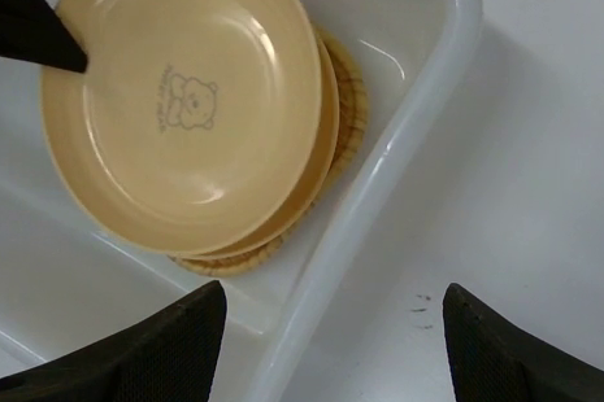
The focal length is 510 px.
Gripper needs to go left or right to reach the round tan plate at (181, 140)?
left
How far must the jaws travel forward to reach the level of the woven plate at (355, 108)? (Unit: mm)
192mm
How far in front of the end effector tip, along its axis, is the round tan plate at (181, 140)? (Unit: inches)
7.6in
